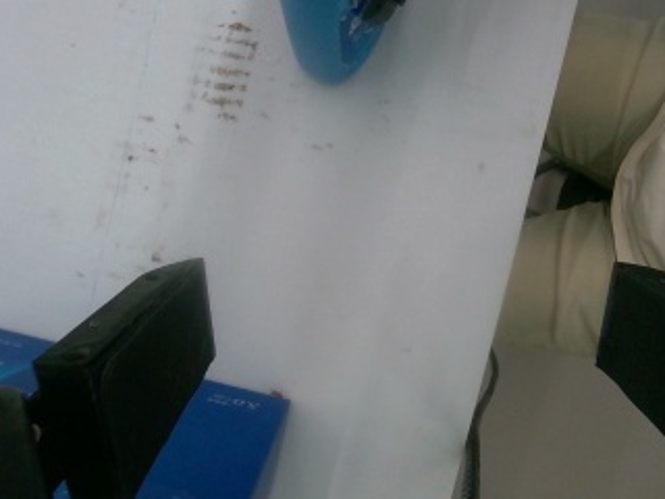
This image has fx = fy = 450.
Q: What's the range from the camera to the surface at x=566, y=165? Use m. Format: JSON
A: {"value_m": 0.528}
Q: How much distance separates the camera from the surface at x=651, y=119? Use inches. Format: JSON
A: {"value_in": 16.8}
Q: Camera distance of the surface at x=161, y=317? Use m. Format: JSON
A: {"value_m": 0.078}
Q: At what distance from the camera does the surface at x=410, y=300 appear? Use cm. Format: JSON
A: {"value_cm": 33.0}
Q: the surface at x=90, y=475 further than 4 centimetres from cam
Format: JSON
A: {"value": true}
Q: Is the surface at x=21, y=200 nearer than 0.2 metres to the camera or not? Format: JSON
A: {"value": false}
